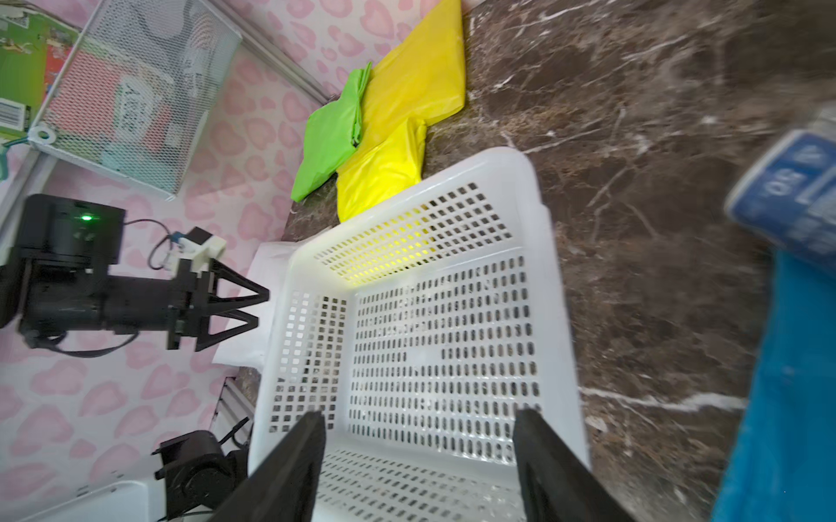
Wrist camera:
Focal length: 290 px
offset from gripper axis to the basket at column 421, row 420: 6mm right, then 202mm down
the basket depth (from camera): 322mm
